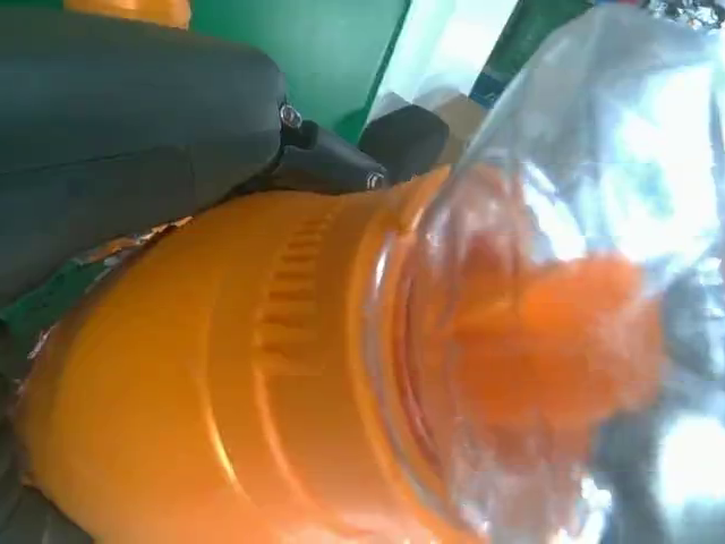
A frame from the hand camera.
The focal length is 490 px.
[INFO] line length the surface at (411, 158) to the surface at (400, 141) (centimeters): 5.3
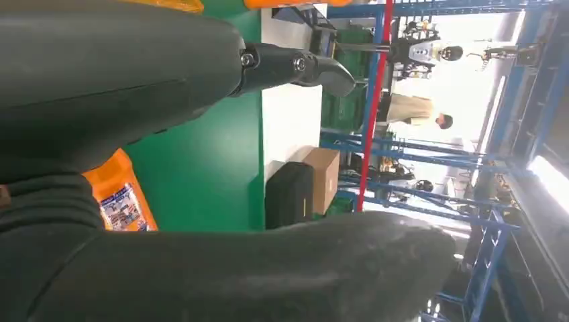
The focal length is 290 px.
[INFO] line length the surface at (109, 190) to the surface at (118, 219) (centimeters): 4.5
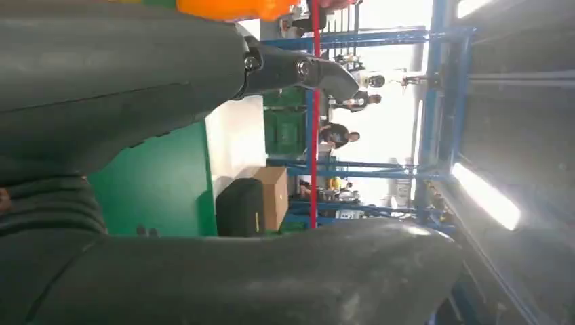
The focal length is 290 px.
[INFO] line length the surface at (135, 223) to the surface at (358, 66) (centimeters): 381.6
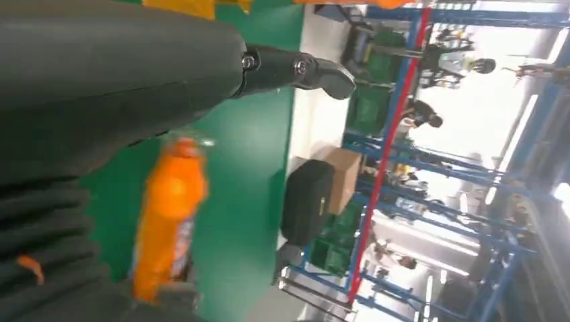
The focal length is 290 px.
[INFO] line length the surface at (213, 15) to the surface at (431, 49) (centimeters): 378.2
